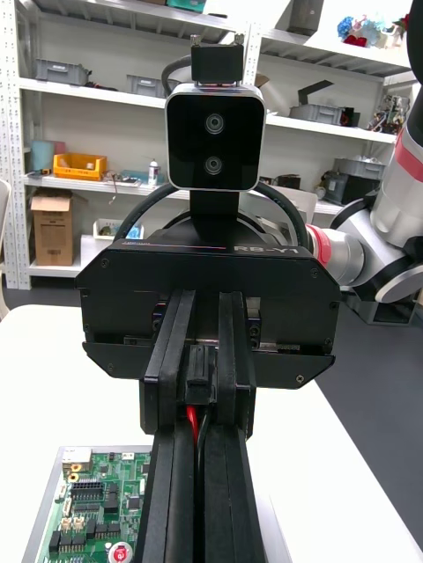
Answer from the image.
1. How far away from the viewer does pixel <332, 451> sit? Answer in mm.
586 mm
2. Out of pixel <53, 45> and pixel <138, 312>, which one is the farther away?
pixel <53, 45>
3. pixel <350, 484> further than 1100 mm from cam
Write 1 for yes and 0 for no.
0
4. Give me the range from the camera to pixel <359, 486>. Answer in mm.
527 mm
5. Find the distance between pixel <355, 98> and the camera. Answer in mm.
2720 mm
6. Tell me how far into the scene pixel <35, 240> sits, measured from the camera. Answer in mm.
2525 mm
7. Distance, pixel <35, 240> to pixel <355, 98>? Answer in mm.
2705 mm
